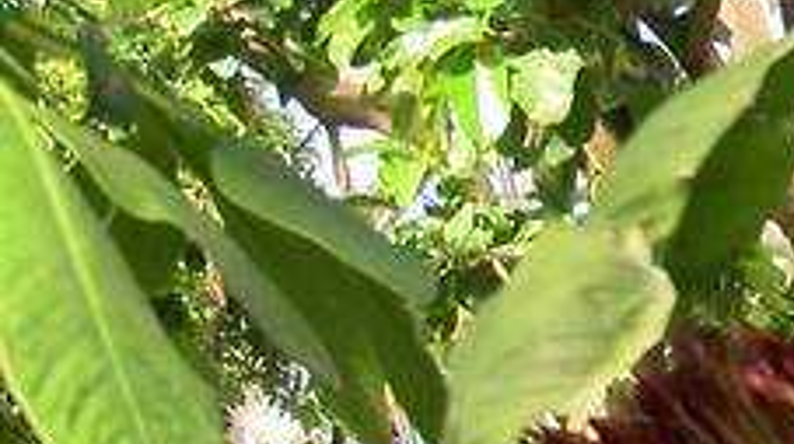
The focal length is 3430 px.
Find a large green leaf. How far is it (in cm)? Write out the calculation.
Pixel: (201, 232)
Edge pixels: (40, 113), (337, 368)
Apparent size = √((337 − 40)² + (368 − 113)²) = 391 px
Actual size ≈ 27.1 cm
Distance = focal length × actual size ÷ apparent size = 3430 × 27.1 ÷ 391 = 237.7 cm
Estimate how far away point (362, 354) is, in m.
2.54
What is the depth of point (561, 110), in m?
2.96
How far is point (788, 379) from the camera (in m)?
2.30
